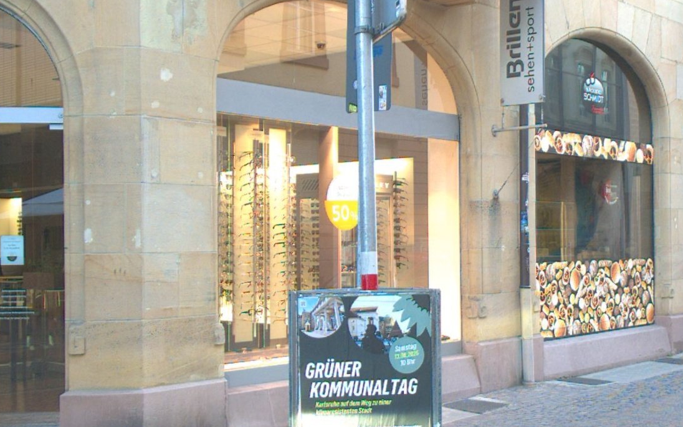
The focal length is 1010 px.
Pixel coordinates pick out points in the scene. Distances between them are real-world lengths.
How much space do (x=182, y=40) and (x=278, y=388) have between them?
8.38 ft

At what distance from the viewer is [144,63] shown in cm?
687

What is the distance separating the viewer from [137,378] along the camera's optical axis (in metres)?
6.86

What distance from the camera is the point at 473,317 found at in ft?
31.7

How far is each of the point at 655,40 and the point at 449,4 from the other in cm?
422

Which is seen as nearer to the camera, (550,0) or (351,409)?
(351,409)

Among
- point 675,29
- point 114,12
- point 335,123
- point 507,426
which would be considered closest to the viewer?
point 114,12

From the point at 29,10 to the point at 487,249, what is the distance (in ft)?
15.5

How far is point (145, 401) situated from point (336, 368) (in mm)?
2693

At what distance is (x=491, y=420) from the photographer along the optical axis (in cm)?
823

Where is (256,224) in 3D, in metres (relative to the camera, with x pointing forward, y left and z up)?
(8.42, 0.70, -0.08)

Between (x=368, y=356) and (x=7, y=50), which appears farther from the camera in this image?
(x=7, y=50)

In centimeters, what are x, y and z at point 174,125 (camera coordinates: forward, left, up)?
(710, 114, 58)

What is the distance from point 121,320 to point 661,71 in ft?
27.0

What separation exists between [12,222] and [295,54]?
10.6 metres

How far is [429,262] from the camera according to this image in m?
10.4

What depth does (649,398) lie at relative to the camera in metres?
9.10

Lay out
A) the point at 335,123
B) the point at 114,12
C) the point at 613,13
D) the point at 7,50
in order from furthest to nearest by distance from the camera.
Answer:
the point at 613,13 > the point at 7,50 > the point at 335,123 > the point at 114,12

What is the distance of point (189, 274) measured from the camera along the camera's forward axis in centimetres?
713

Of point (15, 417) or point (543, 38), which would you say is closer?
point (15, 417)

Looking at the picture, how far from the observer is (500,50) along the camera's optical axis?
32.4 ft

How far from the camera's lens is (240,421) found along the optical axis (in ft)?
24.3

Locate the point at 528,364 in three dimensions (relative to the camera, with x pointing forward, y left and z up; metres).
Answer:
(9.97, -1.88, -1.45)
